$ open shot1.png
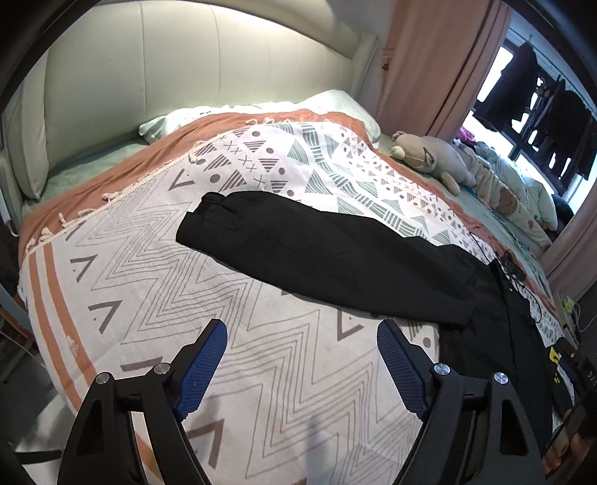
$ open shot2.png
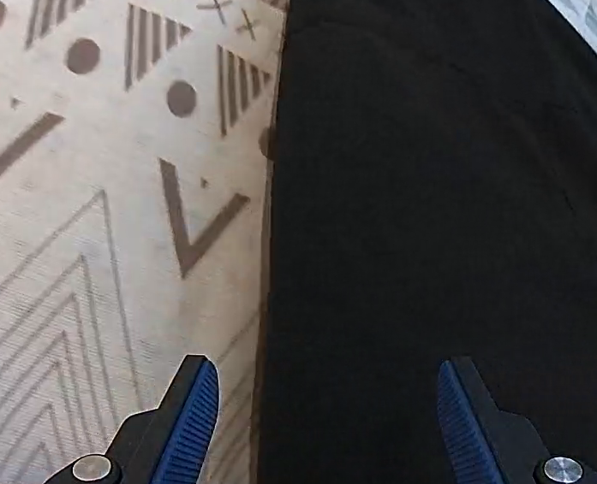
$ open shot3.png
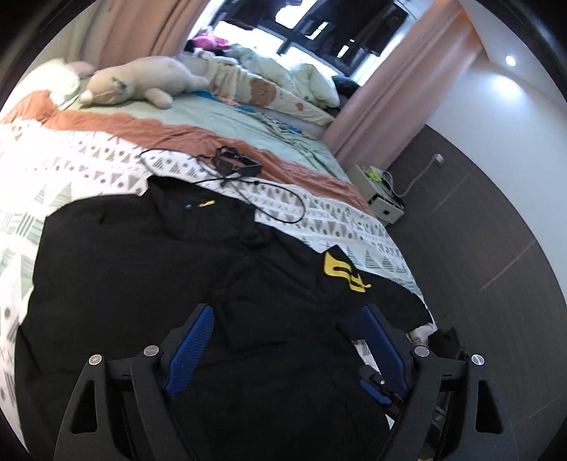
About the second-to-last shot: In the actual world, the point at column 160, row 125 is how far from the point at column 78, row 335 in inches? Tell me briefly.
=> 3.4 inches or so.
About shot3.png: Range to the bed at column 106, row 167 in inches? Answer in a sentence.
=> That's 13.2 inches.
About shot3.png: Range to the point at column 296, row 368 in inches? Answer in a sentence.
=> I'd say 11.8 inches.
